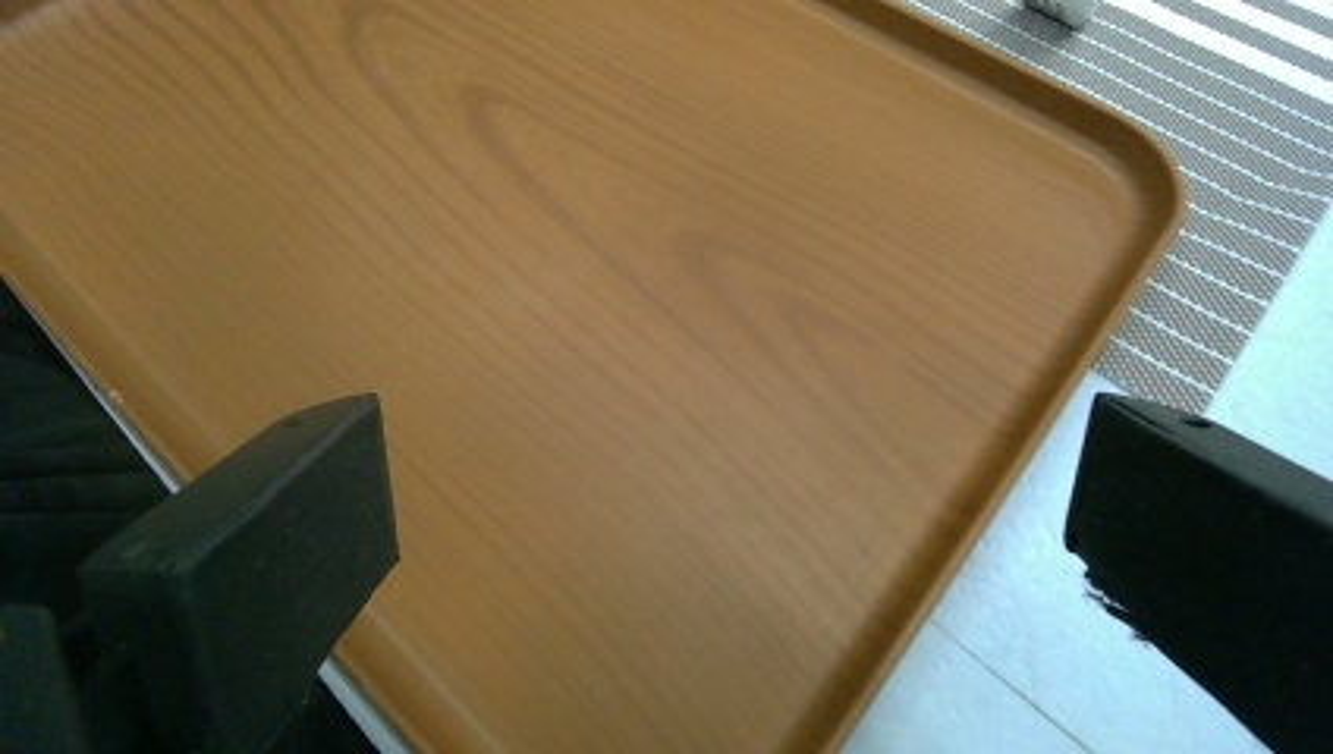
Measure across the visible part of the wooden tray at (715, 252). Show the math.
Real span ≈ 26.7 cm
Opposite edges: (95, 375), (1079, 375)
Span in the image = 1079 - 95 = 984 px
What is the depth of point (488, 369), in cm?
19.2
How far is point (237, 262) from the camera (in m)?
0.210
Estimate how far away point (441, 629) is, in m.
0.162
